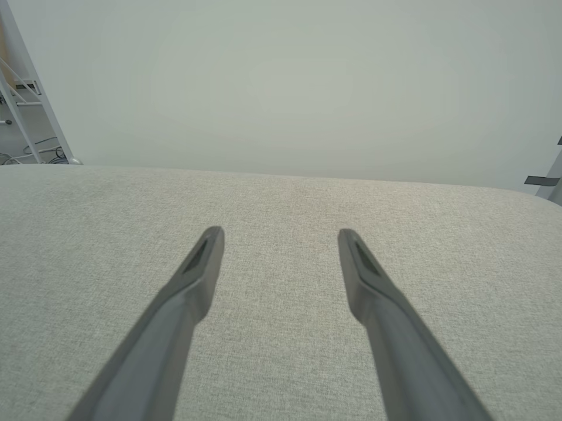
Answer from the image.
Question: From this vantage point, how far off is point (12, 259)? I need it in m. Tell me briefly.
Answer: From where the picture was taken, point (12, 259) is about 0.293m away.

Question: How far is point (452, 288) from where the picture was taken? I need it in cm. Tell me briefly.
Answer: Point (452, 288) has a depth from the camera of 27.3cm.

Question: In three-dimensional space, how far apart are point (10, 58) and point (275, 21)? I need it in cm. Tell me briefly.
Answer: A string stretched from point (10, 58) to point (275, 21) would measure 294.5cm.

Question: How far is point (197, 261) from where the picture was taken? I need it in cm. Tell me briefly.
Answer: In this image, the depth of point (197, 261) is roughly 9.0cm.

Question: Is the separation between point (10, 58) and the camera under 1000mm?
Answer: no

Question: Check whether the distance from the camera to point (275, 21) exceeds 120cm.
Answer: no

